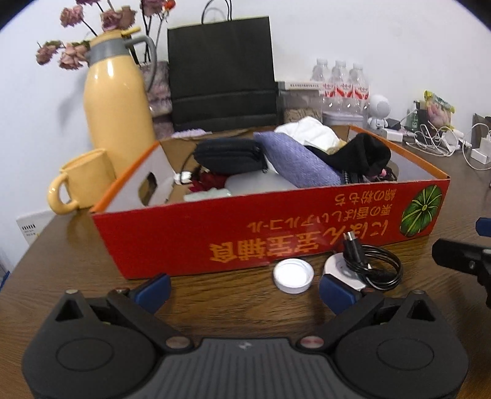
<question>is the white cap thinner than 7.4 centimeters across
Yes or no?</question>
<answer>Yes</answer>
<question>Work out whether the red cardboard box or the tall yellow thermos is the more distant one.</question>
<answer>The tall yellow thermos</answer>
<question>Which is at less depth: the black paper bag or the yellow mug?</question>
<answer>The yellow mug</answer>
